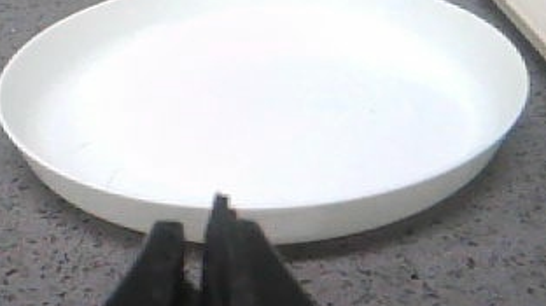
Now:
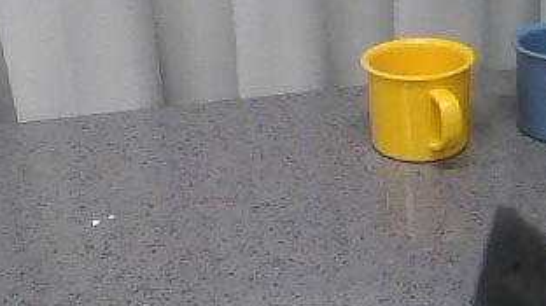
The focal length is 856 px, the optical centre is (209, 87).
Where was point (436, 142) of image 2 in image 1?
out of view
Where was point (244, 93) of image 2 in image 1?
out of view
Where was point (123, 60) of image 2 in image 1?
out of view
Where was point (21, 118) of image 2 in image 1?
out of view
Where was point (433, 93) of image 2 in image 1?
out of view
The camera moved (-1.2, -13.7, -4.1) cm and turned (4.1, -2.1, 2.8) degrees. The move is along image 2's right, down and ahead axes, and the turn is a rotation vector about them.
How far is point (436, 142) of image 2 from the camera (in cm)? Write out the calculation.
Same point in image 1: out of view, so can't triangulate
Depth by eye ≈ 59.7 cm
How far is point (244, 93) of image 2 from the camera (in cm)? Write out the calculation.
Same point in image 1: out of view, so can't triangulate
Depth by eye ≈ 75.8 cm
